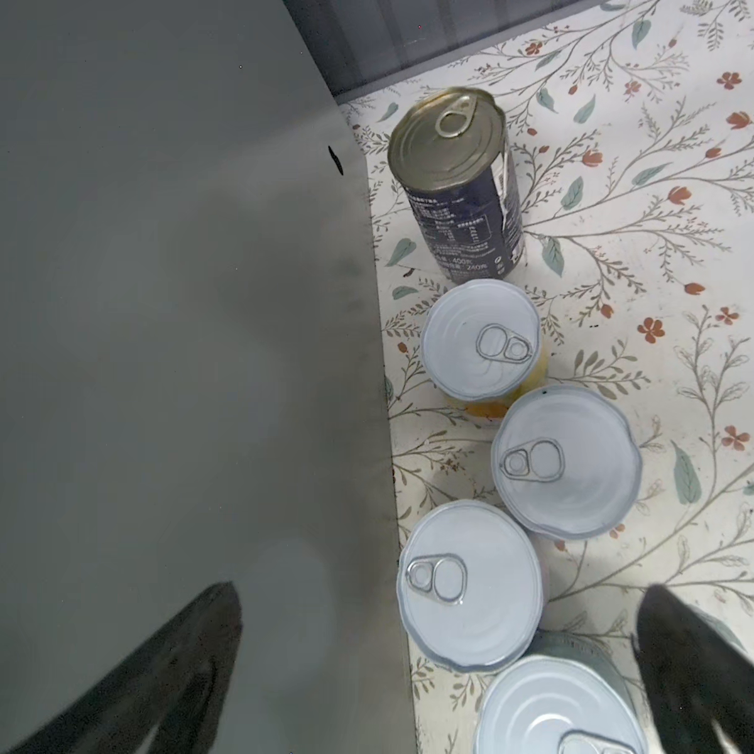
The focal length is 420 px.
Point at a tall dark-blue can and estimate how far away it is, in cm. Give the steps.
Location: (448, 145)
Opposite edges: (407, 195), (514, 176)
Size in the image = √((514 − 407)² + (195 − 176)²) = 109 px
True size ≈ 6.6 cm
Depth = focal length × true size / size in the image = 420 × 6.6 / 109 = 25.4 cm
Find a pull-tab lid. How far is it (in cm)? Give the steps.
Location: (566, 453)
Opposite edges: (497, 490), (631, 436)
Size in the image = √((631 − 497)² + (490 − 436)²) = 144 px
True size ≈ 7.3 cm
Depth = focal length × true size / size in the image = 420 × 7.3 / 144 = 21.3 cm
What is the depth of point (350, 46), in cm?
46.5
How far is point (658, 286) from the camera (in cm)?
29.7
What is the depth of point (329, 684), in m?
0.193
